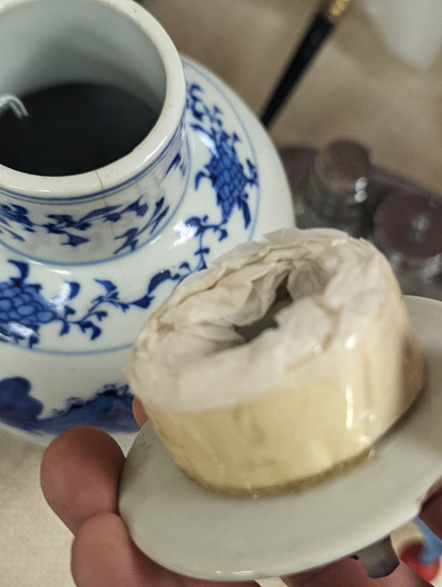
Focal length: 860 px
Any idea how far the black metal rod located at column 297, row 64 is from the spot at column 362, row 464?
0.189 meters.
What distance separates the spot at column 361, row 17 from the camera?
0.387 meters.
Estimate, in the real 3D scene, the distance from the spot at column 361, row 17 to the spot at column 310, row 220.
0.111 meters.
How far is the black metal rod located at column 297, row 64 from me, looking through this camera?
0.316 meters.
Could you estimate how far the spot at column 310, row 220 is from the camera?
0.338 meters.
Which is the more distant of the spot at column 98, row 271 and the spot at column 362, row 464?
The spot at column 98, row 271.
